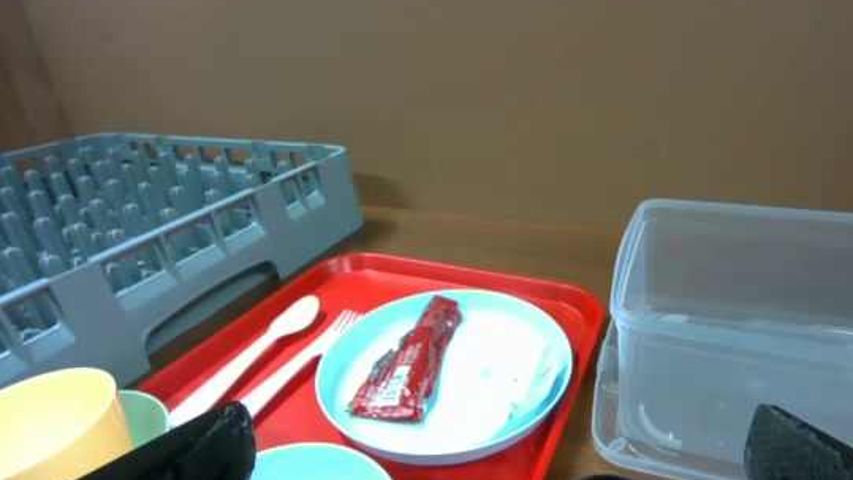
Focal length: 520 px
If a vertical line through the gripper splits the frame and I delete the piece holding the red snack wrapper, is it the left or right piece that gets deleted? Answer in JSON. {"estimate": "left"}
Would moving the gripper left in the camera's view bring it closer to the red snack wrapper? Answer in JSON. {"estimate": "yes"}
